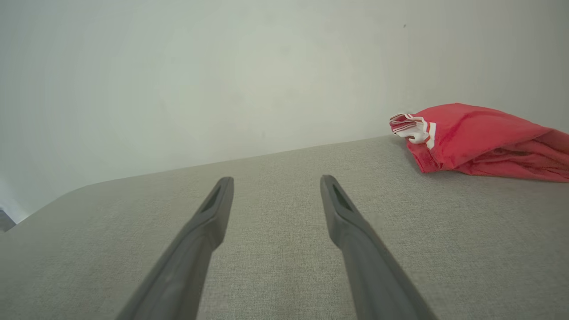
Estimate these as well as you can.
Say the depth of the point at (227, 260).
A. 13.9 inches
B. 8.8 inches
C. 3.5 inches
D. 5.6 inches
B. 8.8 inches

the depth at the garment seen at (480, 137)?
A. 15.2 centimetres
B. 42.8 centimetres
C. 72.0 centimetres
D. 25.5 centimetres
D. 25.5 centimetres

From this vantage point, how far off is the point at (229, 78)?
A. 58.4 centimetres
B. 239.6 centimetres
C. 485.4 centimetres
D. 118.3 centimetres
A. 58.4 centimetres

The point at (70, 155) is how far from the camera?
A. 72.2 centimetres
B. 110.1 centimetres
A. 72.2 centimetres

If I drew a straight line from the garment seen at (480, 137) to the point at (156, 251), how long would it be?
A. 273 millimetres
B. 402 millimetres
B. 402 millimetres

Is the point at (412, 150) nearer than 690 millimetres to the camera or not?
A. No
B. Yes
B. Yes

